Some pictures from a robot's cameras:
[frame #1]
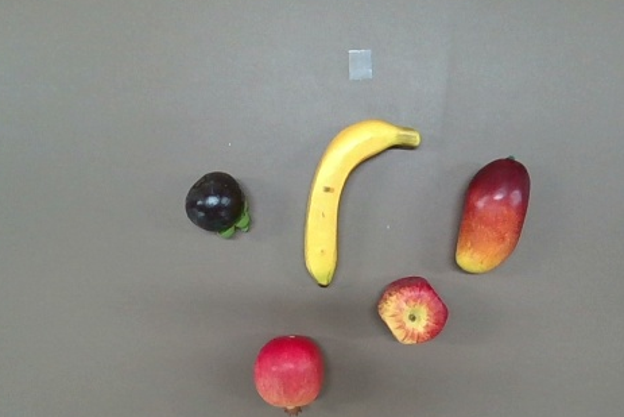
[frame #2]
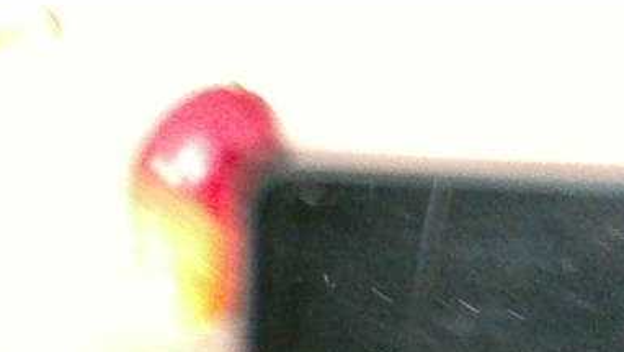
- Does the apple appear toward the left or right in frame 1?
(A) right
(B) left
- (A) right
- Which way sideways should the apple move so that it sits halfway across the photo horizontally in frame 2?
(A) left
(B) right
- (B) right
